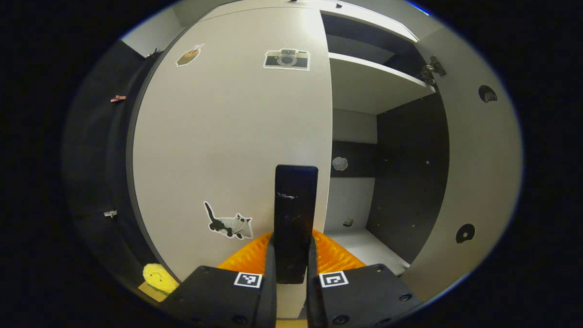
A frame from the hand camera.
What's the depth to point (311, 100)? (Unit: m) Looks like 0.142 meters.
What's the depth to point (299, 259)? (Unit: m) Looks like 0.112 meters.
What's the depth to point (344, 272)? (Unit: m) Looks like 0.059 meters.
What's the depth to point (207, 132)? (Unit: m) Looks like 0.137 meters.
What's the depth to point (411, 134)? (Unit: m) Looks like 0.285 meters.
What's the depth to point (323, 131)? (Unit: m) Looks like 0.143 meters.
